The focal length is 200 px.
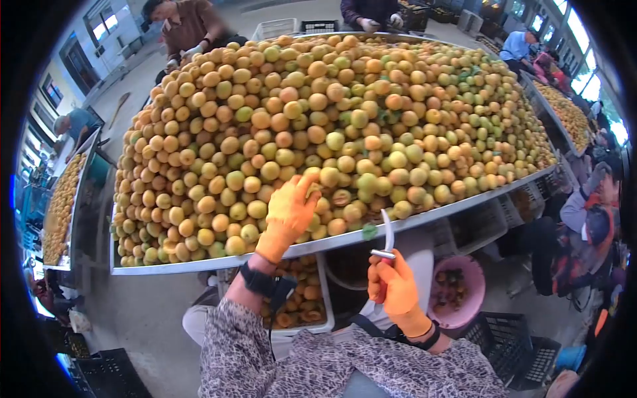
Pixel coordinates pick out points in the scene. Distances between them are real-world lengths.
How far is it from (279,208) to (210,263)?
0.24 metres

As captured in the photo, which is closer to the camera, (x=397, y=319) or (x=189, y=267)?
(x=397, y=319)

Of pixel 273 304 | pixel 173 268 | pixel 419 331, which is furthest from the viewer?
pixel 173 268

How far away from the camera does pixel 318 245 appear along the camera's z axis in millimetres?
431

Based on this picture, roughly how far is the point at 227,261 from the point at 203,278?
1.639 feet

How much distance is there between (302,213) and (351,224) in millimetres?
168

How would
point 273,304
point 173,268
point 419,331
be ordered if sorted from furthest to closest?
point 173,268 > point 273,304 > point 419,331

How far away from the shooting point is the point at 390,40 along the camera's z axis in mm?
850

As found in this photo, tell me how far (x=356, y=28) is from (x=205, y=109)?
1021 millimetres

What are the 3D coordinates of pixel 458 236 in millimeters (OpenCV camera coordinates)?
(654, 184, 838)

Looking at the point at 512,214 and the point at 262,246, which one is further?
the point at 512,214

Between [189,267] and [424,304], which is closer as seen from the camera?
[189,267]

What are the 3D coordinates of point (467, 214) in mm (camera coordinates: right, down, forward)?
(639, 70, 761)

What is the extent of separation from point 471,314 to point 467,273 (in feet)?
0.68

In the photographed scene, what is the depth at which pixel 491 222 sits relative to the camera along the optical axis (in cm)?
67.6

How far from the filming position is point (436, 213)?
0.46m

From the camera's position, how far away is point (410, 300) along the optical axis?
26.1cm

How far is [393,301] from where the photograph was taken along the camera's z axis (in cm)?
26.9

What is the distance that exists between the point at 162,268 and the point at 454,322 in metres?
1.08

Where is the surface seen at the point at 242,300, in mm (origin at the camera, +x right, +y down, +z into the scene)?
(-132, 161, 274)

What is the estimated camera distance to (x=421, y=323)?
0.834 feet

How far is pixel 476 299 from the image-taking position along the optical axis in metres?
0.67

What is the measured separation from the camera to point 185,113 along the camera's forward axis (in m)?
0.39
